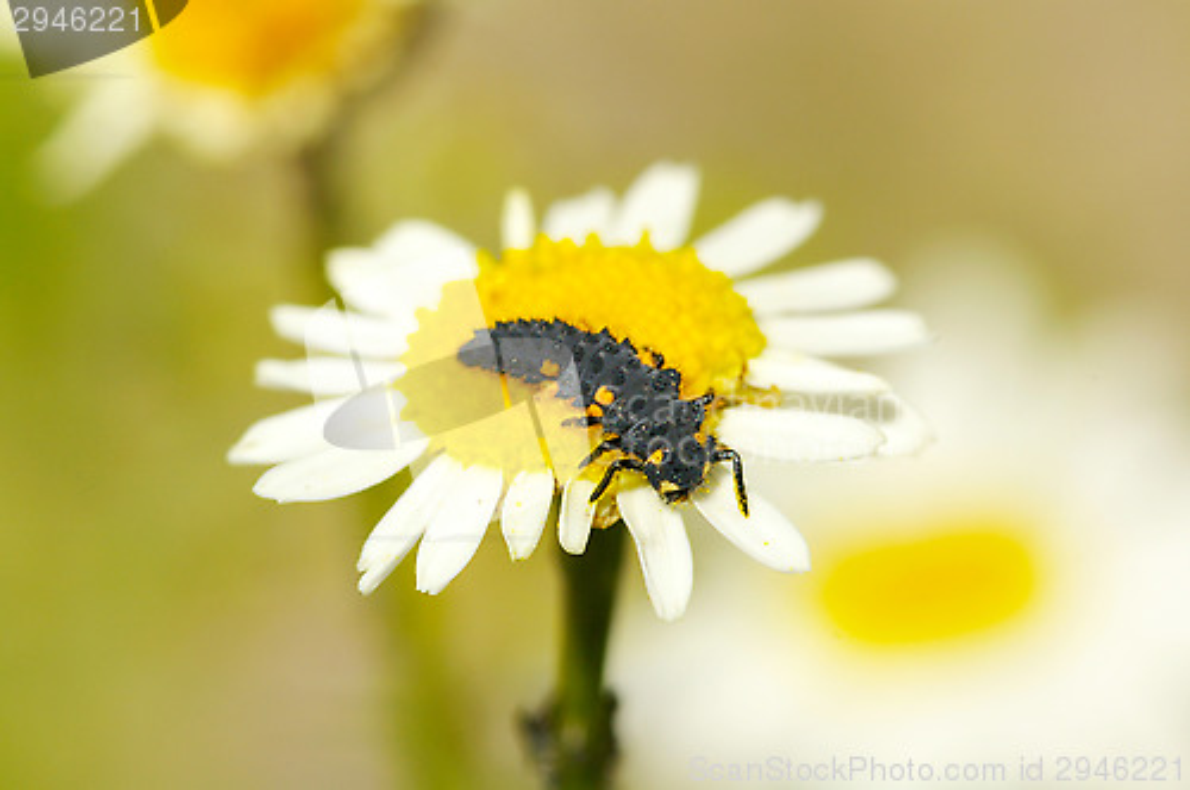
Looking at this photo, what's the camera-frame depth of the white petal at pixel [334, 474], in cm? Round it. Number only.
5

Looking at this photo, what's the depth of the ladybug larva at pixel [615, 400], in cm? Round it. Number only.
5

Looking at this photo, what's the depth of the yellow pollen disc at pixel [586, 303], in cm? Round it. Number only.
5

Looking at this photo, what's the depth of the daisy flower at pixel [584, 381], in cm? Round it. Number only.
5

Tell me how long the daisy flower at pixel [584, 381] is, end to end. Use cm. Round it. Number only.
2

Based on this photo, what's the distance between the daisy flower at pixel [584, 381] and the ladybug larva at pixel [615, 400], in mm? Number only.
1

